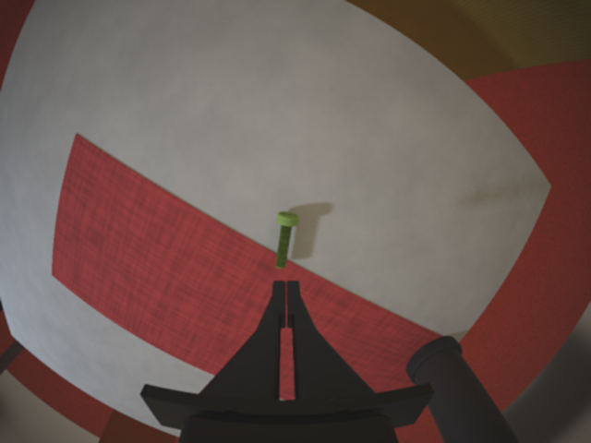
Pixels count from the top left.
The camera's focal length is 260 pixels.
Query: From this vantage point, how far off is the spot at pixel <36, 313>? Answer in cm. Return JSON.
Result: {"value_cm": 25.9}
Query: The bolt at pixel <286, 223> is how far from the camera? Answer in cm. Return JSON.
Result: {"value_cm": 21.2}
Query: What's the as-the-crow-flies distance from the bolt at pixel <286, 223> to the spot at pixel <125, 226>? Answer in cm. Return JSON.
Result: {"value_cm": 16.9}
